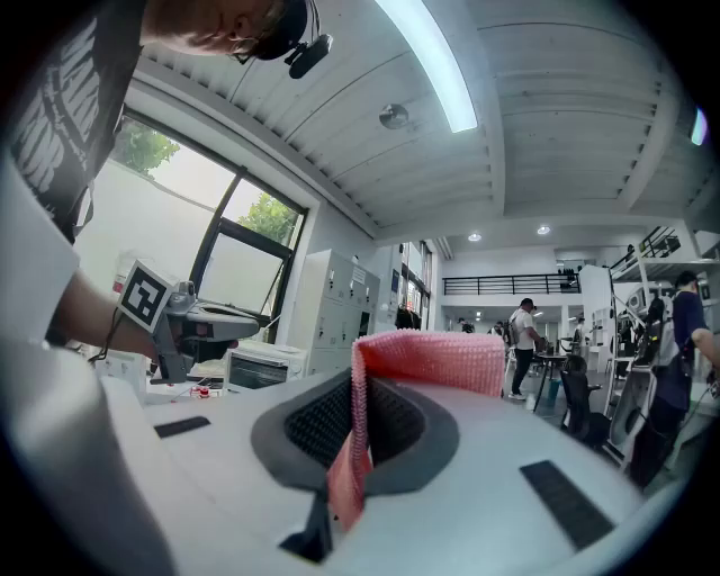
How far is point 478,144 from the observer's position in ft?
3.608

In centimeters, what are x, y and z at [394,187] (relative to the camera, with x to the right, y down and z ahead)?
(43.4, -121.5, 190.0)

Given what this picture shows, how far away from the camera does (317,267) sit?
5.165 feet

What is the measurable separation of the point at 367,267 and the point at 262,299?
1.602 m

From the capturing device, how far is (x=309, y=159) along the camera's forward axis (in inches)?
64.37

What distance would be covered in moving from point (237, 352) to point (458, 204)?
8.772 feet

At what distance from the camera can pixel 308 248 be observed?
1.841m

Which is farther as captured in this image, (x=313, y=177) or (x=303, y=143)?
(x=313, y=177)

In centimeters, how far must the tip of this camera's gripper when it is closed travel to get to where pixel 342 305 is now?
152.7

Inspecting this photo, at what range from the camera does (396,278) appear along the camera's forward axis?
3496 mm

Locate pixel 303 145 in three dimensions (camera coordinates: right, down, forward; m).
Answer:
(-0.596, -1.496, 1.460)

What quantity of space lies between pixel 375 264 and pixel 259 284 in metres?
1.827

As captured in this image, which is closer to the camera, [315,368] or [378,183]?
[315,368]

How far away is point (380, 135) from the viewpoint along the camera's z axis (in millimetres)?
1274

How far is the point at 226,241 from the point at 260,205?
56.9 centimetres

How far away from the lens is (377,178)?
1807 mm

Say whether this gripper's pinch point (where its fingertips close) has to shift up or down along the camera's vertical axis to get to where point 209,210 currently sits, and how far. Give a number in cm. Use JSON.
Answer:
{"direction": "up", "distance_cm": 78.1}

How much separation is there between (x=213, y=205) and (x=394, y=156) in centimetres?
189.1

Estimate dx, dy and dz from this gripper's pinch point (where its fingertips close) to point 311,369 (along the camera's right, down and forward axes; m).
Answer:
(-0.395, 0.649, 1.201)

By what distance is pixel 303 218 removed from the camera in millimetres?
2044

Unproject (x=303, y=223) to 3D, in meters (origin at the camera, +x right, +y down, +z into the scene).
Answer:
(-0.711, -0.796, 2.031)

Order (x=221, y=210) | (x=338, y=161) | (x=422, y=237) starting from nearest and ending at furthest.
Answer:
(x=221, y=210) < (x=338, y=161) < (x=422, y=237)

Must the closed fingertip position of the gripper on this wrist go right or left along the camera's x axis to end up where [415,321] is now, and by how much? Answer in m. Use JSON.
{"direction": "right", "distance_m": 1.247}

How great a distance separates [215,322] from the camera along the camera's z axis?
6.92 inches

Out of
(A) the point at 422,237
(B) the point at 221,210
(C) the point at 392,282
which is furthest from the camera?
(C) the point at 392,282

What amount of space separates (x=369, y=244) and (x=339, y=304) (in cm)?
149.9

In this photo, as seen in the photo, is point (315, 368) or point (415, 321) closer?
point (315, 368)
